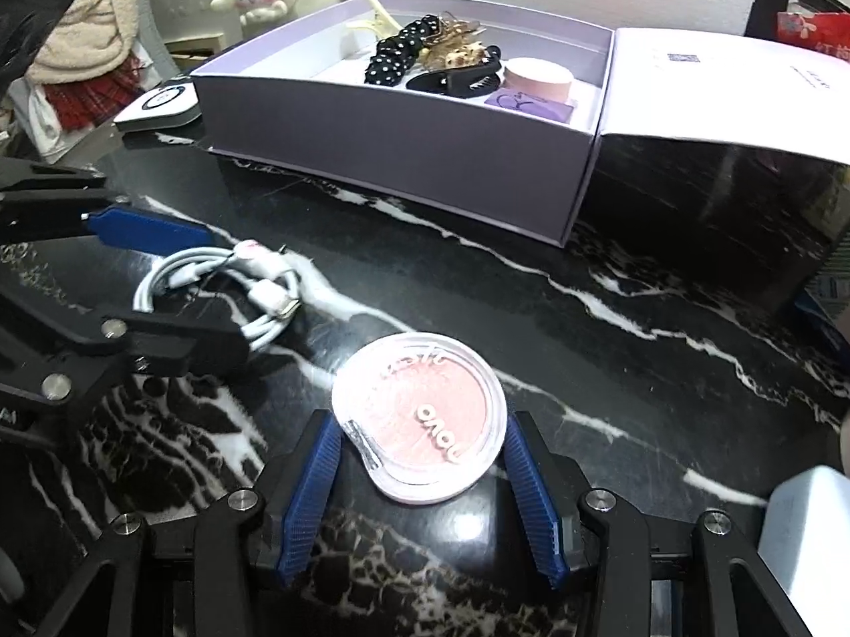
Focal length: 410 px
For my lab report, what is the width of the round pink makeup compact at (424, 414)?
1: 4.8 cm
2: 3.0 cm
1
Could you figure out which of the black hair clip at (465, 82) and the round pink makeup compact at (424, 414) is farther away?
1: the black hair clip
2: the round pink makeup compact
1
